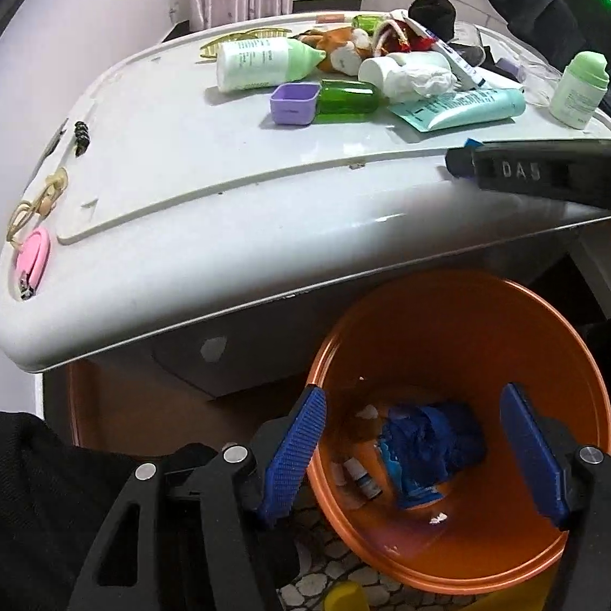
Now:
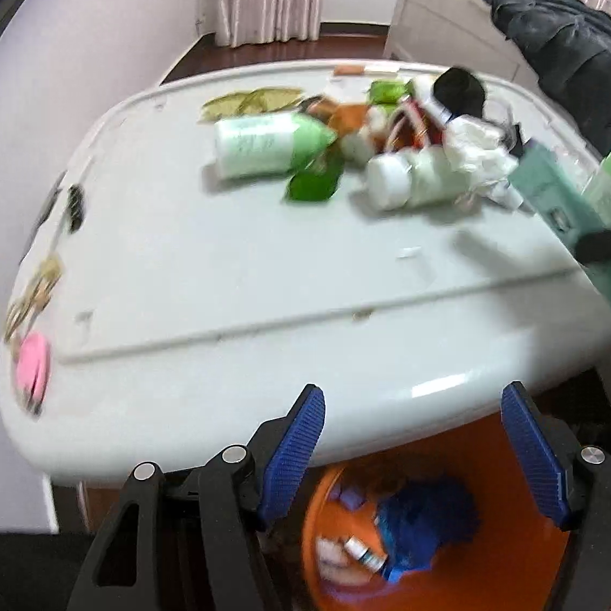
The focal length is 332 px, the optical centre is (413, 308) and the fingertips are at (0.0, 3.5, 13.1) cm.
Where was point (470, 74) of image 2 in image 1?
out of view
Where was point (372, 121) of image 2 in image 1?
[358, 38]
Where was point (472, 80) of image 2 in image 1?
out of view
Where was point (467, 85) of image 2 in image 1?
[437, 1]
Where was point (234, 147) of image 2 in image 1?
[236, 62]
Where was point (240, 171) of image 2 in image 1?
[241, 83]
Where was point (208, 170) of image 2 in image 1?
[209, 91]
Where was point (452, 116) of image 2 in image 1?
[427, 29]
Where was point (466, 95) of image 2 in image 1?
[437, 11]
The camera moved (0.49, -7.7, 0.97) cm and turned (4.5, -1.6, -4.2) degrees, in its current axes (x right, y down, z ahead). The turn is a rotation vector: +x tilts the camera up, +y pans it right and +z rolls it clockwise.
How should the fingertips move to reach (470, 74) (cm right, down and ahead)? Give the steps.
Same point in image 1: out of view, so can't triangulate
Depth ≈ 20.7 cm
Right of the camera ≈ 4.4 cm
Down from the camera ≈ -18.1 cm
From the fingertips = (right, down, depth) - fingertips = (4.4, -18.1, 20.7) - (0.0, 3.5, 13.1) = (4.4, -21.6, 7.6) cm
Is that point where the fingertips would close? no
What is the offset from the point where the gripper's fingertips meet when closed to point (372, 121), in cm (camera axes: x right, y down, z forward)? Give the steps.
Same point in image 1: (358, 38)
Lens distortion: too large to triangulate
Depth ≈ 22.3 cm
Right of the camera ≈ -3.1 cm
Down from the camera ≈ -14.3 cm
From the fingertips = (right, down, depth) - fingertips = (-3.1, -14.3, 22.3) - (0.0, 3.5, 13.1) = (-3.1, -17.8, 9.2) cm
Is that point where the fingertips would close? no
